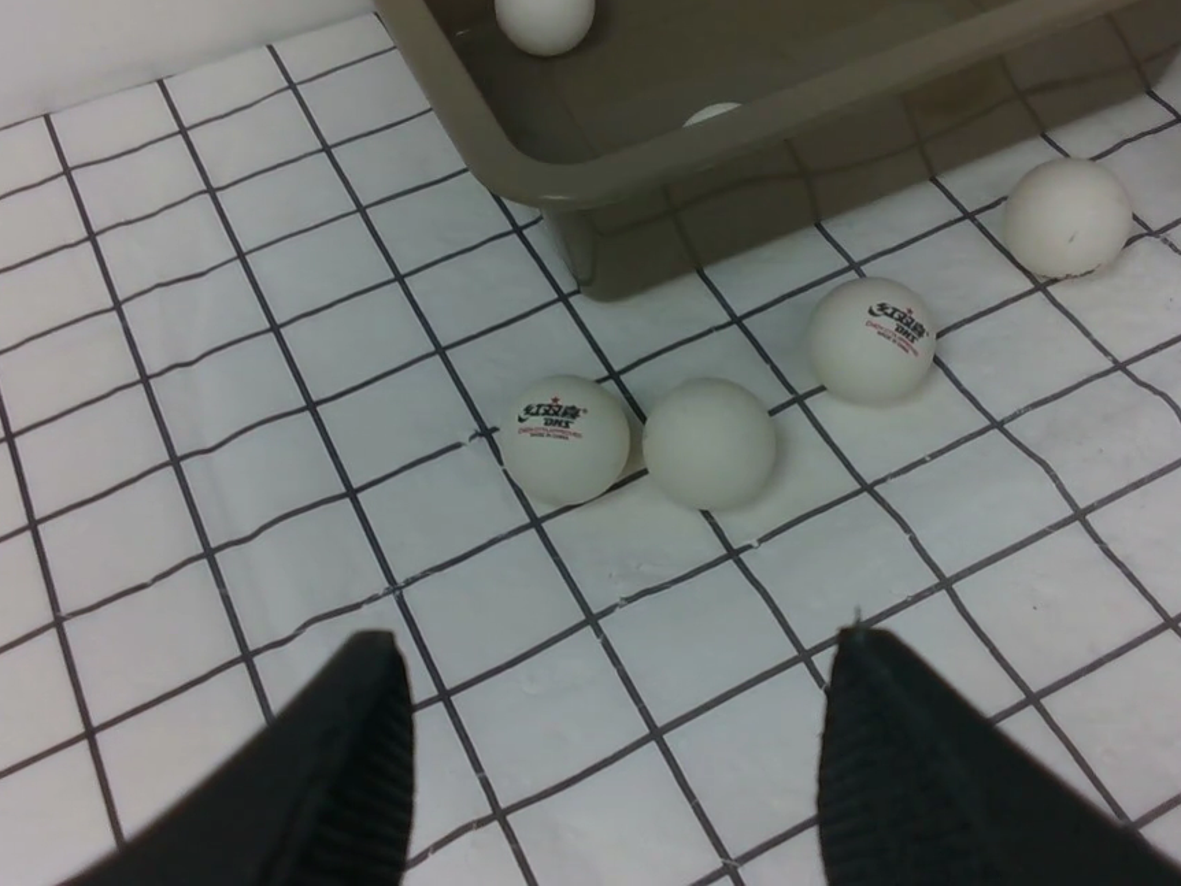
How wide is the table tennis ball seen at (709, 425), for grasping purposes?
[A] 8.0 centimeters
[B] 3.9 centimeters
B
